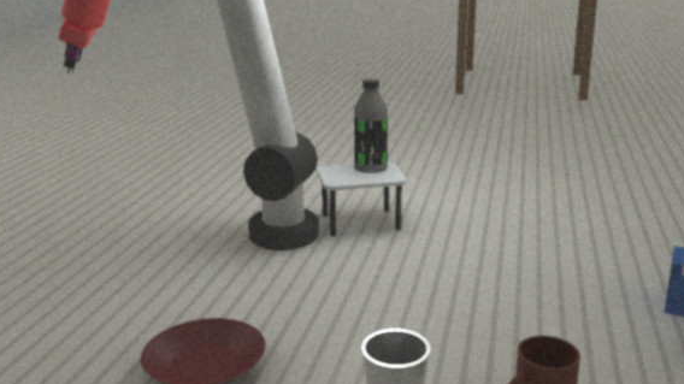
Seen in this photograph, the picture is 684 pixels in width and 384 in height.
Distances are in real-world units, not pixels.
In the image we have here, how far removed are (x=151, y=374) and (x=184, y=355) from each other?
0.08 m

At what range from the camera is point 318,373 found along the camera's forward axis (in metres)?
0.93

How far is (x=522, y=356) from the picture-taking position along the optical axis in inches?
31.53

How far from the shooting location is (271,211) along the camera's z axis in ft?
4.16

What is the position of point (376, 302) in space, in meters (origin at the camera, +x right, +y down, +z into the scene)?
(0.051, 0.163, 1.094)

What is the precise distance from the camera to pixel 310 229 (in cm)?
127.1

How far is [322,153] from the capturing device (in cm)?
176.4

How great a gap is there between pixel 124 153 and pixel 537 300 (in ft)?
3.58

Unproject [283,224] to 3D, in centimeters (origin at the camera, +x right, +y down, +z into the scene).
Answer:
(-10.0, 5.5, 127.2)

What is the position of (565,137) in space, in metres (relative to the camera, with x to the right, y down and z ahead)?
(0.571, -0.138, 1.864)

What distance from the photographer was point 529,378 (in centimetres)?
79.1

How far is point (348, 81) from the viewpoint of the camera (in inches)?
98.77

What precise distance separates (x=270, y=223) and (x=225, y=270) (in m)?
0.12

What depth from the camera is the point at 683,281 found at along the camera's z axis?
3.353 feet

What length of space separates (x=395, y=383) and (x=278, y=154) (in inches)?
21.04

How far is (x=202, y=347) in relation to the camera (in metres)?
0.98
